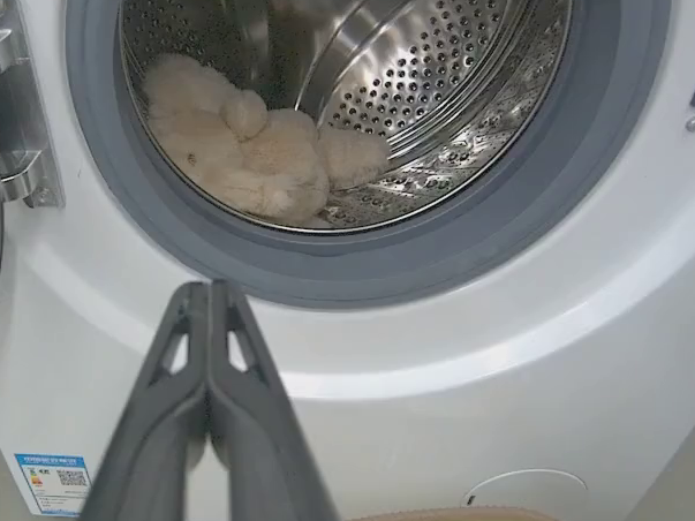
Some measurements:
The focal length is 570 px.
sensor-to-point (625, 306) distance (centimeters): 43.3
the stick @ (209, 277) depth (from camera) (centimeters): not found
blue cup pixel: not in this picture
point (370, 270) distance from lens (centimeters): 43.6
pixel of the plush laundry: (248, 150)
